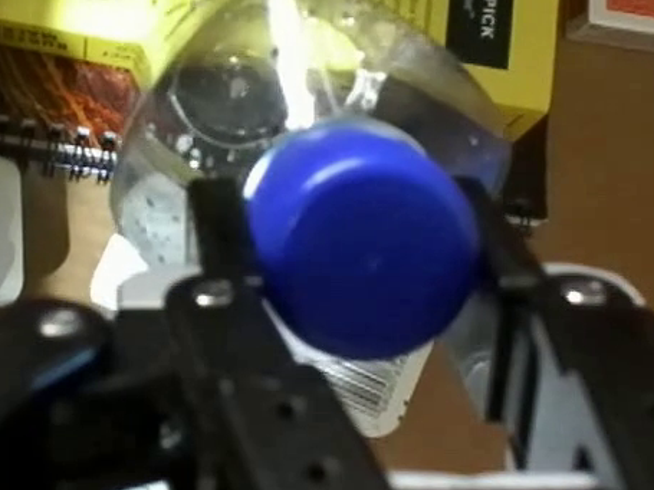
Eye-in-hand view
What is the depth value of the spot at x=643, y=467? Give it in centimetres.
9.8 centimetres.
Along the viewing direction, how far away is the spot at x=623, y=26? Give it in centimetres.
35.3 centimetres.
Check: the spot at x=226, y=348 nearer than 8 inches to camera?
Yes.
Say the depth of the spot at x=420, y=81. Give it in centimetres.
19.3 centimetres.
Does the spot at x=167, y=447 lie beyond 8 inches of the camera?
No.
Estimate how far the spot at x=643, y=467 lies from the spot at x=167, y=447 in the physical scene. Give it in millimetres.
51 millimetres.
